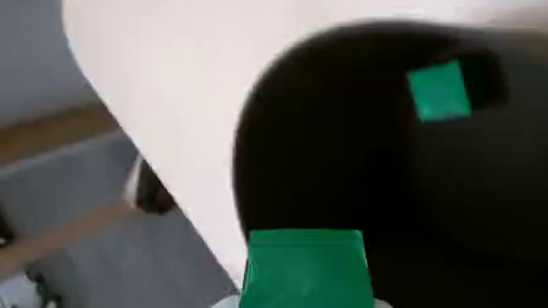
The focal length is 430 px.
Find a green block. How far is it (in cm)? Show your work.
Pixel: (438, 86)
Edge pixels: (433, 67), (446, 118)
Span in the image = √((446 - 433)² + (118 - 67)²) = 53 px
Actual span ≈ 2.3 cm
Distance = focal length × actual span / span in the image = 430 × 2.3 / 53 = 18.7 cm
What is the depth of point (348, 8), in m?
0.219
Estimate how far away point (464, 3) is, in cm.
18.5
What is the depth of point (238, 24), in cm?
27.6
